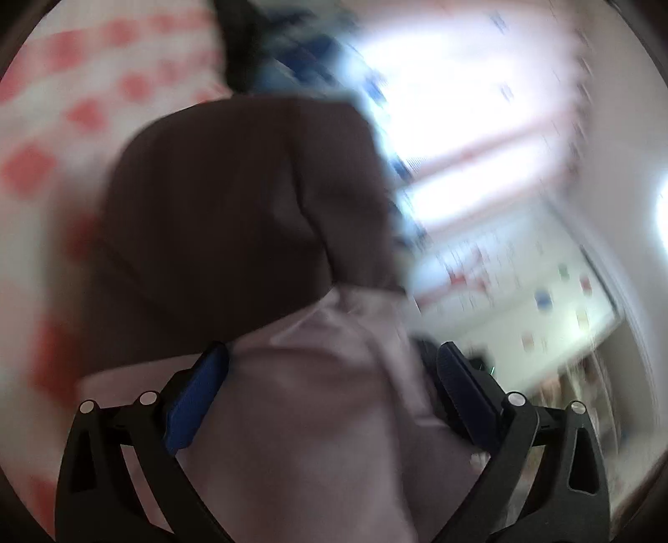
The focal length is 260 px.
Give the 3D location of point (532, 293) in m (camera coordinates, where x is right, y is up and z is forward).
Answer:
(1.580, -0.153, 1.598)

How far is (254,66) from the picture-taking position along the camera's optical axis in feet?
1.952

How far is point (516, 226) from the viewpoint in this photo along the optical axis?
1.760m

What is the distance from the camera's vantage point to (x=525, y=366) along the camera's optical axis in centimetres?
147.0

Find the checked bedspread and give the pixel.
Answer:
[37,125]

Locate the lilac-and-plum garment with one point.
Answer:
(259, 259)

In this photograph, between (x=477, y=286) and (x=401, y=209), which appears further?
(x=477, y=286)

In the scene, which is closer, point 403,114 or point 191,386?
point 191,386

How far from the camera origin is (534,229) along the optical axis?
1.701 metres

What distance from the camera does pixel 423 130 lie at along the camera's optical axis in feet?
3.261

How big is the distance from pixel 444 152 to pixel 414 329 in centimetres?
122.8

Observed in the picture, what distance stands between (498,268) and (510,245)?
9.47 inches

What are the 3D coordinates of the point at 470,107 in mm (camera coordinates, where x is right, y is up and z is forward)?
(658, 797, 919)

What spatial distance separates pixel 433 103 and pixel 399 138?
0.238 metres

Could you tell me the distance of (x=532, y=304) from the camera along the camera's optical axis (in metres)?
1.580

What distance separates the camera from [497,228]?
1.809 m

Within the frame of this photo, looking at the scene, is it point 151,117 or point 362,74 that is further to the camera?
point 362,74

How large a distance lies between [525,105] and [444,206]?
2.857 ft

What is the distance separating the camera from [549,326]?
1469 millimetres
